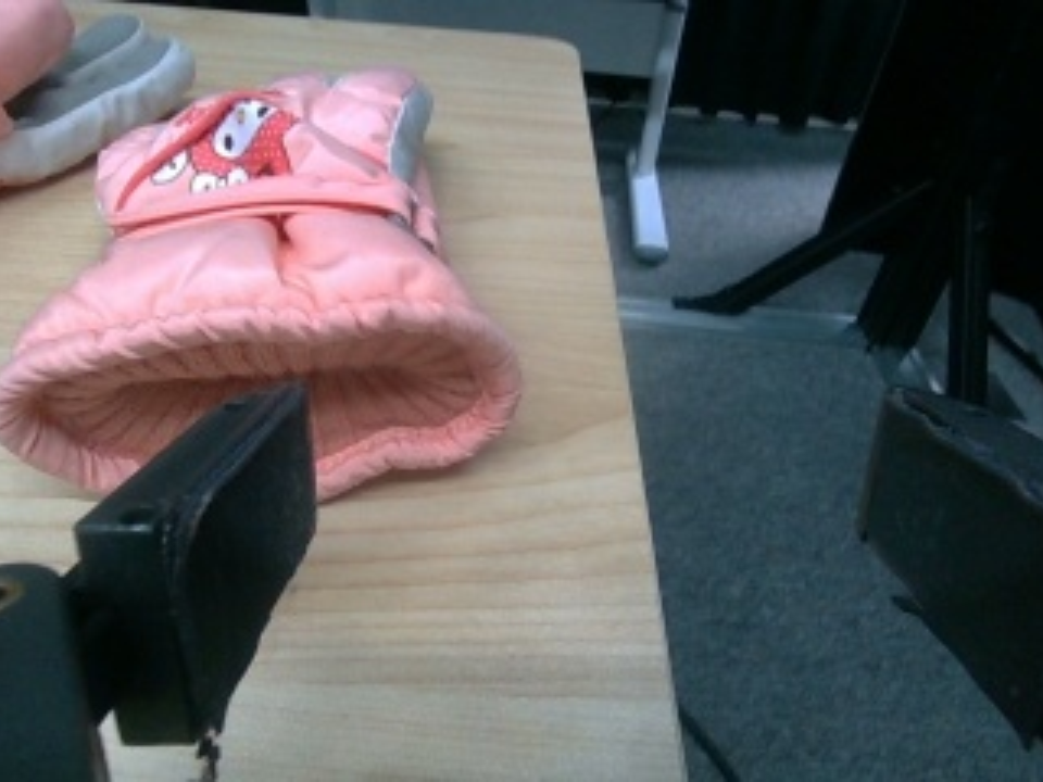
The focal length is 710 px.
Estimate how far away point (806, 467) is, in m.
1.019
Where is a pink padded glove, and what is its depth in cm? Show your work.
Location: (272, 278)
Edge pixels: (2, 371), (435, 251)
Span in pixels = sqrt((435 - 2)^2 + (371 - 251)^2) = 449 px
Actual span ≈ 8.0 cm
Distance = focal length * actual span / span in pixels = 710 * 8.0 / 449 = 12.7 cm
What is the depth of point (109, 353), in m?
0.118
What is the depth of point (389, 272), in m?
0.134
